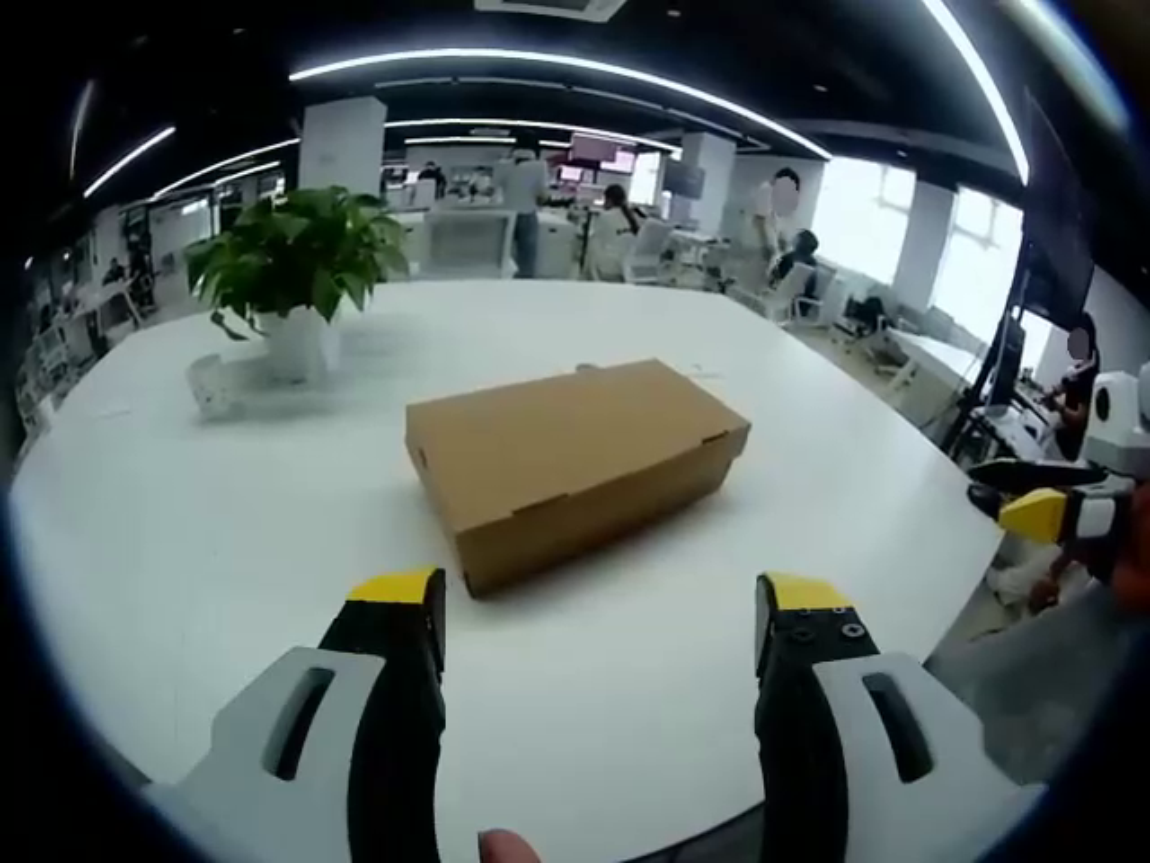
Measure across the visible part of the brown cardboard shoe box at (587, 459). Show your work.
Physical size: about 16.5 cm
Edge pixels: (553, 379), (621, 537)
Size in pixels = sqrt((621 - 553)^2 + (537 - 379)^2) = 172 px
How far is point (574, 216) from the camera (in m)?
3.23
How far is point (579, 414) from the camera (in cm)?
33.8
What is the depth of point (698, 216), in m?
5.63
